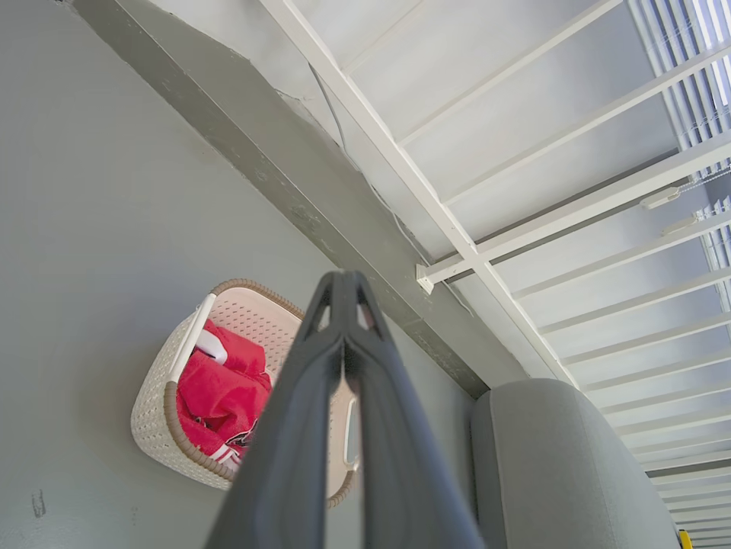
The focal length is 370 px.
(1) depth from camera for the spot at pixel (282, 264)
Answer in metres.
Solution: approximately 0.777 metres
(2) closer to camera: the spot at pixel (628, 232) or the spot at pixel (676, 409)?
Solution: the spot at pixel (628, 232)
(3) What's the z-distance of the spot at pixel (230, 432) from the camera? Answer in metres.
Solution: approximately 0.438 metres
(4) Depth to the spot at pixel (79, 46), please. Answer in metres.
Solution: approximately 0.568 metres
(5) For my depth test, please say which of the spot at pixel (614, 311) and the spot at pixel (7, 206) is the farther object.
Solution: the spot at pixel (614, 311)
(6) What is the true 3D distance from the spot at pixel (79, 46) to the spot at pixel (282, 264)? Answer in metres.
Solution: approximately 0.533 metres
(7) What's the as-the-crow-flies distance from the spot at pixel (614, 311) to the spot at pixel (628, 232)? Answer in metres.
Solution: approximately 0.247 metres
